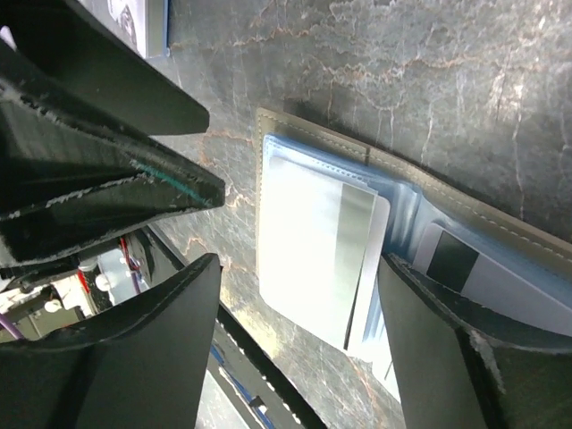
Which has the larger depth value, pixel (161, 177) or pixel (450, 48)? Pixel (161, 177)
I'd like to know the distance between pixel (161, 177) and pixel (518, 97). Round it. Don't use digits. Five inches
I need the actual distance from pixel (545, 58) to pixel (443, 407), not the on-screen one. Round it. Don't use digits. Three inches
Check: pixel (443, 407) nearer than 7.8 inches to camera? Answer yes or no. Yes
Please tell me the depth of pixel (519, 37) as seen from the camera. Round it. Don't use digits. Four inches
Range to pixel (518, 97)? Round it. Don't use digits. Four inches
